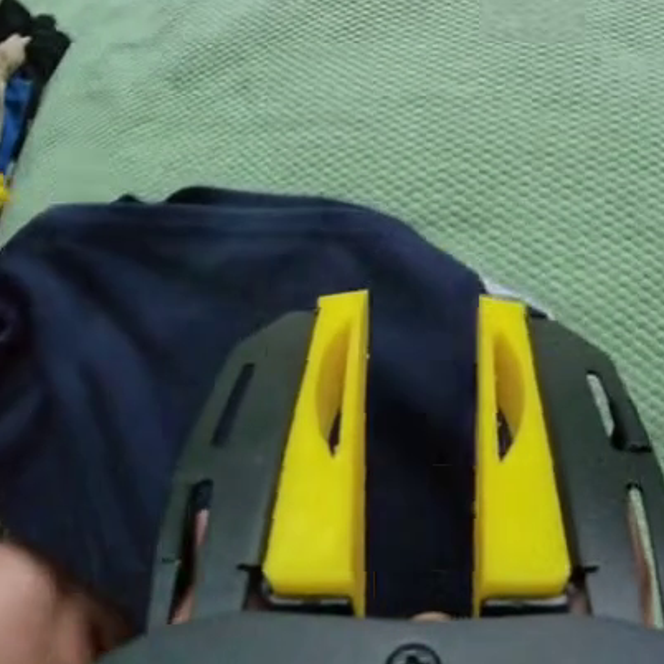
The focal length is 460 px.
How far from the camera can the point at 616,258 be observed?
221 mm

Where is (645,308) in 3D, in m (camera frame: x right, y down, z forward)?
(0.168, -0.013, 0.211)

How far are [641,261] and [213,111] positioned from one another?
0.332 metres

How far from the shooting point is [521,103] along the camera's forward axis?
0.259m

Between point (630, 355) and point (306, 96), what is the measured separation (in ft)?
0.921

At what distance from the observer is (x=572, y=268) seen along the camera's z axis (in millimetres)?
229

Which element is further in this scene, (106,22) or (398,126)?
(106,22)

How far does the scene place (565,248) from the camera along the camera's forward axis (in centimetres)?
23.3

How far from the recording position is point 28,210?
415 mm

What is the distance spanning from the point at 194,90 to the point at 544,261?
1.052 ft

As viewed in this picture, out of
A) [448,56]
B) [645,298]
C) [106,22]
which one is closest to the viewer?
[645,298]

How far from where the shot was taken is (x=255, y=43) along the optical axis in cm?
35.1

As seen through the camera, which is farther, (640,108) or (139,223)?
(139,223)

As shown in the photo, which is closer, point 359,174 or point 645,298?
point 645,298

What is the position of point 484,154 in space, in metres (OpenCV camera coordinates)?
(0.091, -0.110, 0.261)

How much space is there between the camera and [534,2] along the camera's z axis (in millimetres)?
272

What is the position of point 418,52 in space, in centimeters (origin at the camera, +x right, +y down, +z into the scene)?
(5.5, -20.3, 29.6)

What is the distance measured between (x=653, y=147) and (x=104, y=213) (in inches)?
15.10

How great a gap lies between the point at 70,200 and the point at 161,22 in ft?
0.663

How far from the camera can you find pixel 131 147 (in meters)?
0.376

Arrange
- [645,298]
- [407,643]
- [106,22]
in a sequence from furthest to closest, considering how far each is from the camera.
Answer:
[106,22] → [645,298] → [407,643]

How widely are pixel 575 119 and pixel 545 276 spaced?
10.9 centimetres

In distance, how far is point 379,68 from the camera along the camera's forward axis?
0.304 m
